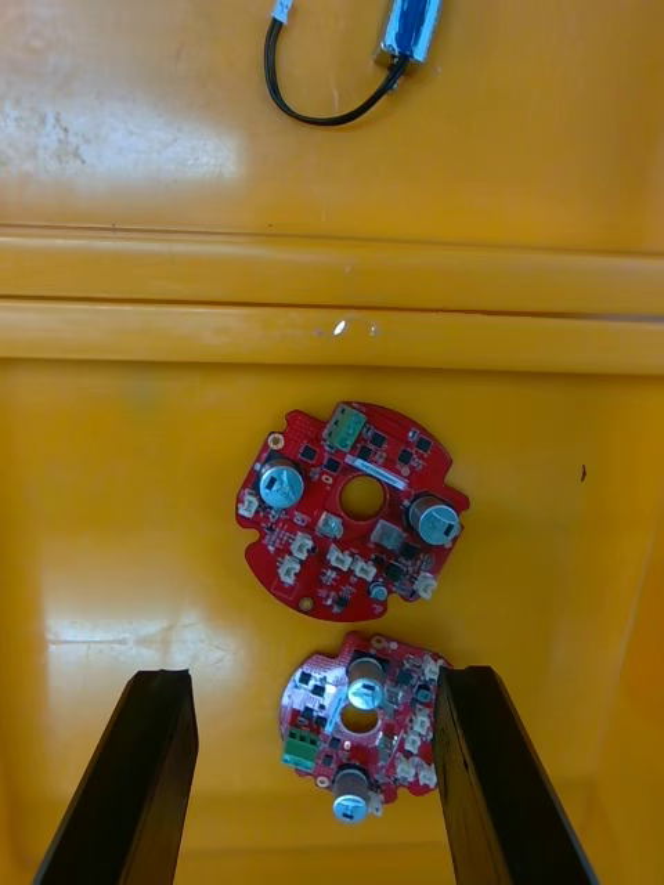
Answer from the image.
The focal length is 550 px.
I want to know how far the circuit board seen at (305, 545) is from the camera. Give it in centimetres. Answer in JSON.
=> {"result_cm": 21.4}
Find the true width of the circuit board seen at (305, 545). Give it in centimetres. Answer in JSON.
=> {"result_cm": 9.1}
